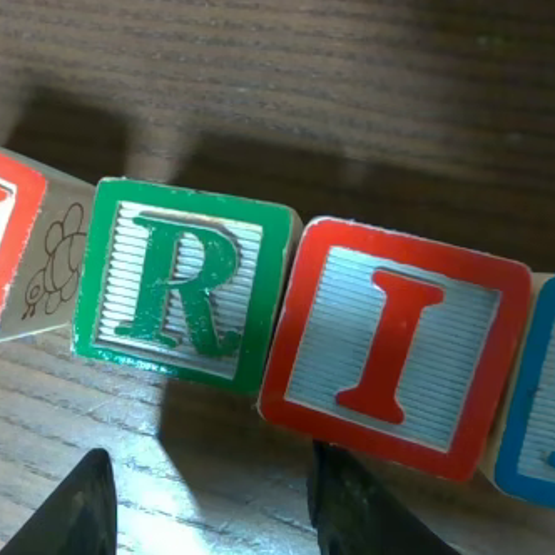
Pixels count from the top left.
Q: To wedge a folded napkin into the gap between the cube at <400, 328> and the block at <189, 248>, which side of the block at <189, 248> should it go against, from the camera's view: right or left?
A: right
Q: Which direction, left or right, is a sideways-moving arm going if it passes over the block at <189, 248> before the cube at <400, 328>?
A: right
